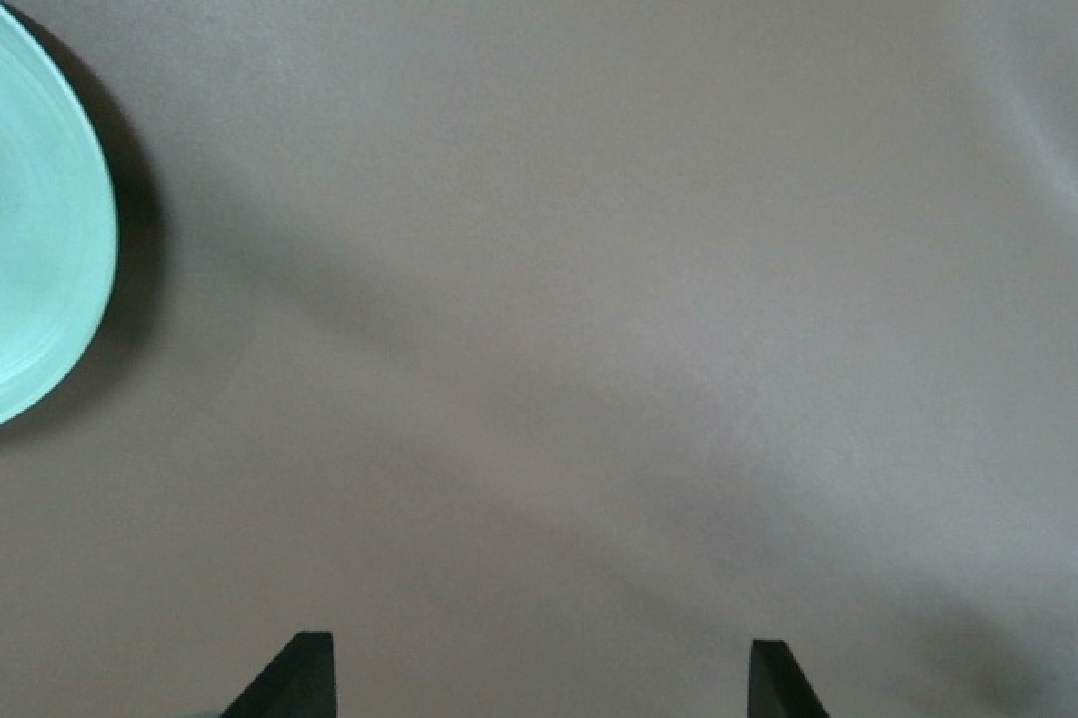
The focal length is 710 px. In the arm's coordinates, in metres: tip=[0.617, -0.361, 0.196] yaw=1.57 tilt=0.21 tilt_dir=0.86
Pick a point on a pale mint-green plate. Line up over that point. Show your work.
Pale mint-green plate: pixel (59, 213)
Going straight down, the gripper lands at: (502, 451)
Error right in the image ≈ -0.180 m
Error up in the image ≈ 0.117 m
Image right, in the arm's axes = (cos(yaw), sin(yaw)) = (cos(1.57), sin(1.57)) = (0.001, 1.000)
Image up, in the arm's axes = (-sin(yaw), cos(yaw)) = (-1.000, 0.001)
Move = error right × image right + error up × image up = -0.180 × (0.001, 1.000) + 0.117 × (-1.000, 0.001) = (-0.117, -0.180) m
Goal = tip + move = (0.617, -0.361) + (-0.117, -0.180) = (0.500, -0.541) m
Distance to move = √((-0.117)² + (-0.180)²) = 0.215 m
Lined up before the move (within 0.02 m)? 0.215 ≥ 0.02, so no
